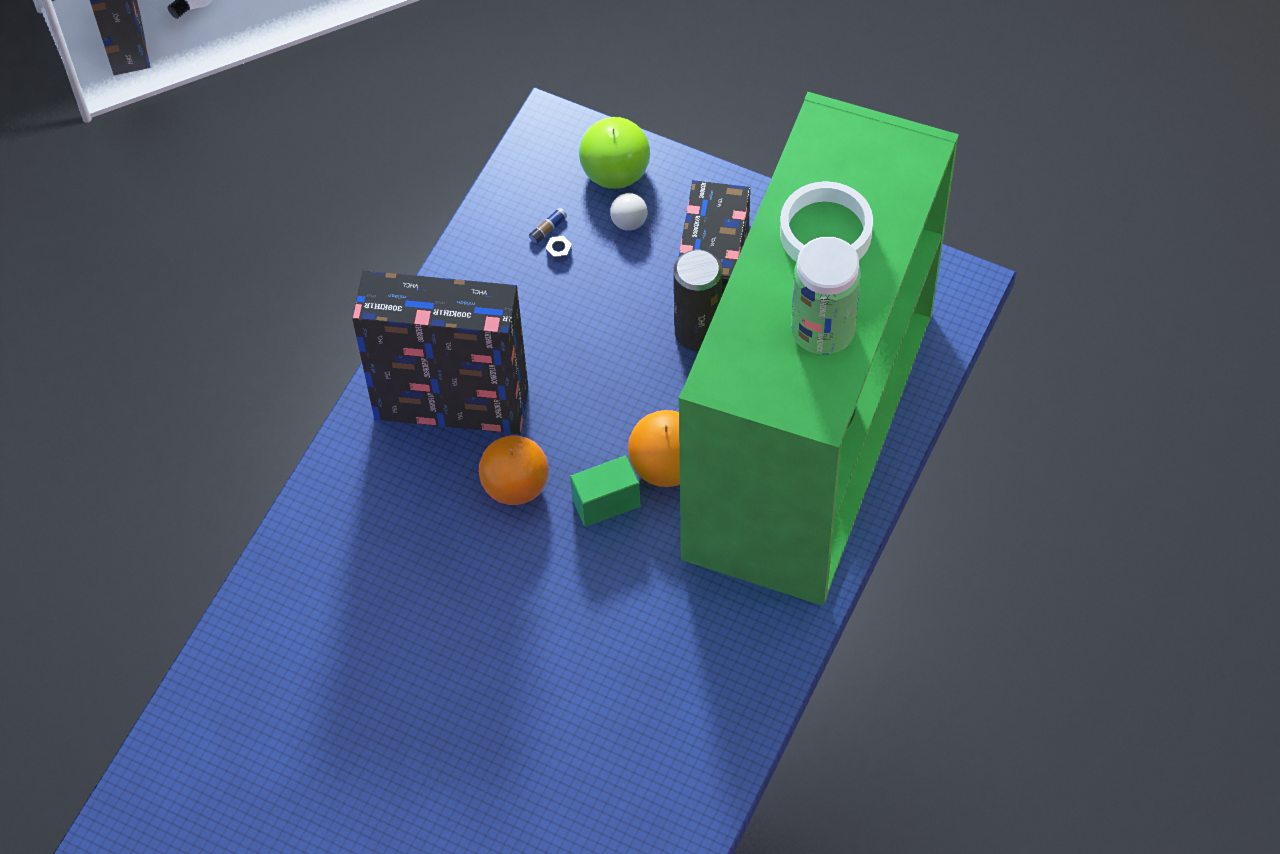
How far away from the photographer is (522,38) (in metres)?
4.084

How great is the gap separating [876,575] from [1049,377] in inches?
16.29

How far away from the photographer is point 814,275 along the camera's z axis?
2404mm

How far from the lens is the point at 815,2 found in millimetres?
4108

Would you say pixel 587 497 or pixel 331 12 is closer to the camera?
pixel 587 497

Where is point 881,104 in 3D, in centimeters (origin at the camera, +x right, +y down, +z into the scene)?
(37.4, -49.9, 400.6)

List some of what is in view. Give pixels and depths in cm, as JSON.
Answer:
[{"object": "can", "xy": [695, 296], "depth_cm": 280.7}, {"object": "box", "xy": [442, 351], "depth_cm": 272.6}]

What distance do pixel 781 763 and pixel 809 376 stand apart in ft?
3.593

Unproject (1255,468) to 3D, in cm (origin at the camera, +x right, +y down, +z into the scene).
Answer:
(87.3, 5.9, 367.5)

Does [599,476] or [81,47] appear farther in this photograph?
[81,47]

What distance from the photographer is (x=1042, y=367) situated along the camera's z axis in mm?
3765

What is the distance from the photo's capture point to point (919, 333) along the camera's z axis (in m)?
2.904

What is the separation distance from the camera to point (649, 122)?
399.7 centimetres

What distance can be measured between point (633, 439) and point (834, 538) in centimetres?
24.0

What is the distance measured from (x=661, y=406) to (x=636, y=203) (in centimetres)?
25.0

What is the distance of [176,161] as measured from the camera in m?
3.979

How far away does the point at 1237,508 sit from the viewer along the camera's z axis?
3644mm

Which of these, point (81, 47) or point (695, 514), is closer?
point (695, 514)
